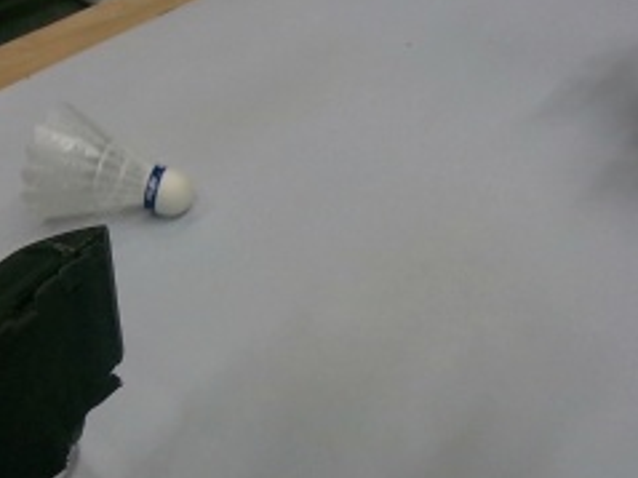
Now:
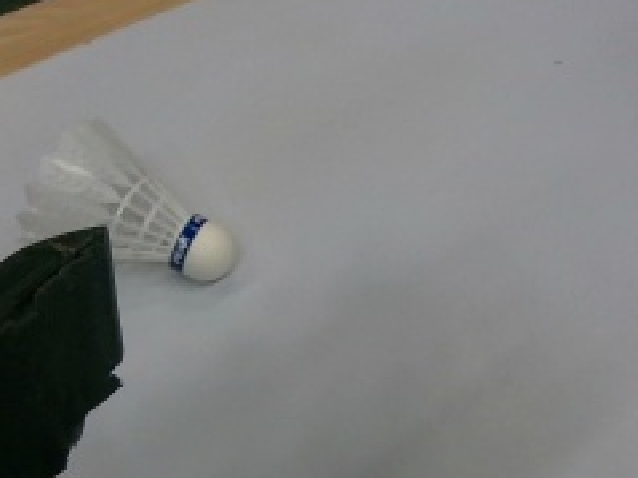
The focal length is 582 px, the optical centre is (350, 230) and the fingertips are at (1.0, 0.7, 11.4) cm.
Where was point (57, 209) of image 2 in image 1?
[52, 165]
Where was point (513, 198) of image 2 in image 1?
[394, 132]
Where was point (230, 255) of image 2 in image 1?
[189, 194]
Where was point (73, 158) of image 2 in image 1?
[59, 126]
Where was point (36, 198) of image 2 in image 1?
[35, 157]
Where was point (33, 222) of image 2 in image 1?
[33, 178]
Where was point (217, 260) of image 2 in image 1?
[180, 198]
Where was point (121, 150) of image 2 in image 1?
[91, 126]
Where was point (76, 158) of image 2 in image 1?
[61, 126]
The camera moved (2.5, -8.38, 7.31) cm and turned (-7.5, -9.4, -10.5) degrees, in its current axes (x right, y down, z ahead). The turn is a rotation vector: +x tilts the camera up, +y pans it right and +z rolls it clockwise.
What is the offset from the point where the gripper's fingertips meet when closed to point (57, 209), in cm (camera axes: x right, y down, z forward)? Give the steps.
In image 1: (52, 165)
Lens distortion: small
Corrected for the turn = (52, 165) rotated by (7.5, 9.4, 10.5) degrees = (180, 50)
Shift in y = 50 - 209 = -159 px
Pixels from centre = 50 - 230 = -180 px
Depth = (focal length · move down - pixels from centre · move ahead) / shift = (582 · (-8.38) - (-180) · 7.31) / (-159) = (-4877.16 - (-1315.8)) / (-159) = -3561.36 / (-159) = 22.4 cm
Right of the camera = (x - centre x) · depth / focal length = (57 - 350) · 22.4 / 582 = -11.3 cm
Down from the camera = (y - centre y) · depth / focal length = (209 - 230) · 22.4 / 582 = -0.8 cm
Offset = (right, down, depth) - fingertips = (-11.3, -0.8, 22.4) - (1.0, 0.7, 11.4) = (-12.3, -1.5, 11.0) cm
Between the fingers? no
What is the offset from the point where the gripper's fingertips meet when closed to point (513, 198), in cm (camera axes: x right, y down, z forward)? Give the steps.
In image 1: (394, 132)
Lens distortion: small
Corrected for the turn = (394, 132) rotated by (7.5, 9.4, 10.5) degrees = (520, 67)
Shift in y = 67 - 198 = -131 px
Pixels from centre = 67 - 230 = -163 px
Depth = (focal length · move down - pixels from centre · move ahead) / shift = (582 · (-8.38) - (-163) · 7.31) / (-131) = (-4877.16 - (-1191.53)) / (-131) = -3685.63 / (-131) = 28.1 cm
Right of the camera = (x - centre x) · depth / focal length = (513 - 350) · 28.1 / 582 = 7.9 cm
Down from the camera = (y - centre y) · depth / focal length = (198 - 230) · 28.1 / 582 = -1.5 cm
Offset = (right, down, depth) - fingertips = (7.9, -1.5, 28.1) - (1.0, 0.7, 11.4) = (6.9, -2.2, 16.7) cm
Between the fingers? no
